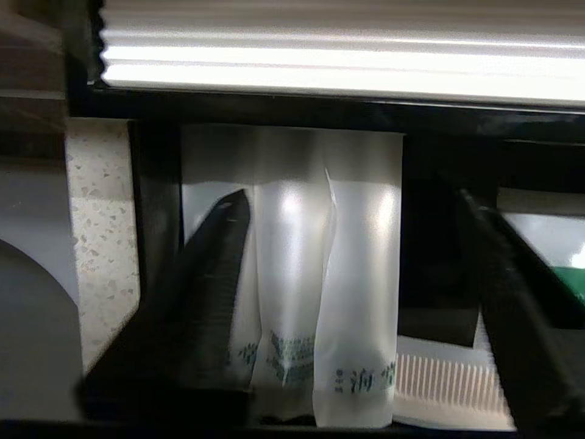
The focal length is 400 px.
**Question:** Say which is more distant from the camera: pixel x=553, y=95 or pixel x=124, y=234.
**Answer:** Given pixel x=553, y=95 and pixel x=124, y=234, the farther one from the lens is pixel x=124, y=234.

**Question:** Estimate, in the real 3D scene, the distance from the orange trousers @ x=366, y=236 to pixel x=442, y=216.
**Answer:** I can't see the orange trousers here.

